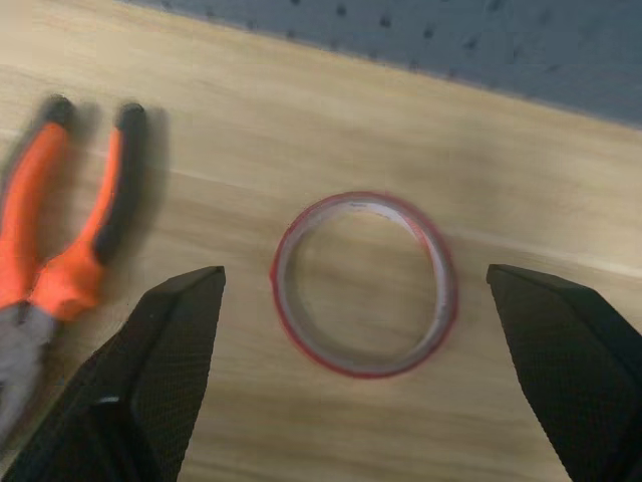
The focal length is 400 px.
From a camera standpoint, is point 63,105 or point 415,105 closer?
point 63,105

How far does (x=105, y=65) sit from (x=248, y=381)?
0.551ft

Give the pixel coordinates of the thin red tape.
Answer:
(440, 302)

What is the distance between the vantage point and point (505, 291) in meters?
0.10

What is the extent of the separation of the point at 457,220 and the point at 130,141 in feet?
0.49

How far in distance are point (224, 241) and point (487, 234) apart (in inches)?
4.61

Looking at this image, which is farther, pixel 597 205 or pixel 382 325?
pixel 597 205

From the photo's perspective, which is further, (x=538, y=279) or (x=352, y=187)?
(x=352, y=187)

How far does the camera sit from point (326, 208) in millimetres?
173

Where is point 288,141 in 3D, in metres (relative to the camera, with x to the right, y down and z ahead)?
(-0.013, -0.048, 0.190)

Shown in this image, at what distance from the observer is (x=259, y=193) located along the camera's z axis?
0.18 meters

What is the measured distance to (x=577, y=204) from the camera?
0.625 feet

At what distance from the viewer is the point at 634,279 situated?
179mm

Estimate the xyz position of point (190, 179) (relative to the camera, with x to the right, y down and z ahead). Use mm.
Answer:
(-56, -28, 176)

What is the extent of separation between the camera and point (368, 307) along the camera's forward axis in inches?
6.33

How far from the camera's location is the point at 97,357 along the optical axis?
0.06 m

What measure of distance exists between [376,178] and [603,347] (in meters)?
0.13

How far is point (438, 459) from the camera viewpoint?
0.14 meters
